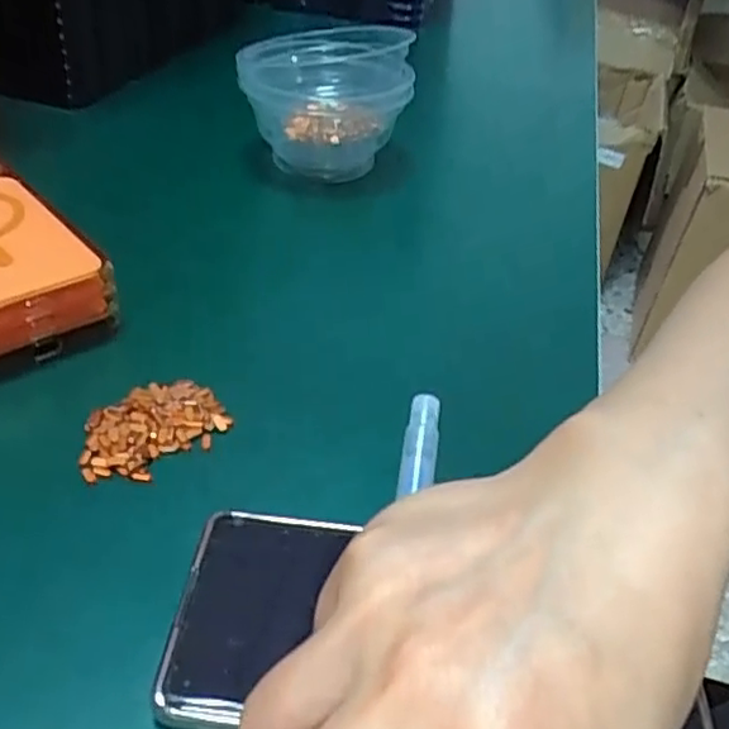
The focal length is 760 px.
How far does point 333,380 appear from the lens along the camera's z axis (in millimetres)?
710

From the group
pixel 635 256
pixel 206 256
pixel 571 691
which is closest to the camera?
pixel 571 691

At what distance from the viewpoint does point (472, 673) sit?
0.488 feet

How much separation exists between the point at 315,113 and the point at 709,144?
1417mm

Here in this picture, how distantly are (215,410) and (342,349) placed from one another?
366 millimetres

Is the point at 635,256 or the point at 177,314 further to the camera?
the point at 635,256

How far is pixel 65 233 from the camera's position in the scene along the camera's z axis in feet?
1.198

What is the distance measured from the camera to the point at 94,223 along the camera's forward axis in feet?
1.891

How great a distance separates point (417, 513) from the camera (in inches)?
7.39

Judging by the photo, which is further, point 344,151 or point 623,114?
point 623,114

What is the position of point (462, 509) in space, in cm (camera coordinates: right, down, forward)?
(2.4, 3.6, 18.8)

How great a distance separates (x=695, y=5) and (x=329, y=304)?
196.8 cm

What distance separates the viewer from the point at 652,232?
2.006 metres

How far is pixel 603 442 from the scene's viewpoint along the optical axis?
0.645ft

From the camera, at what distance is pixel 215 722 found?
214 mm

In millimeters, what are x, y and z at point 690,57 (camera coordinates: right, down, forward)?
(928, -874, 2170)

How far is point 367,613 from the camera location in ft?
0.550

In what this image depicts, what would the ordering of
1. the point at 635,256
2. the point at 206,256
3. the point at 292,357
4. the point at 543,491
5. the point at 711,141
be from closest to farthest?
1. the point at 543,491
2. the point at 206,256
3. the point at 292,357
4. the point at 711,141
5. the point at 635,256

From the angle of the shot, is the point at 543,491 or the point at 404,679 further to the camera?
the point at 543,491

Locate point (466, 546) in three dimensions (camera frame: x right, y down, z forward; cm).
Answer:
(2.4, 4.2, 17.7)

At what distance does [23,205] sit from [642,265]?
6.152ft

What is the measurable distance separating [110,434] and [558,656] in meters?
0.209
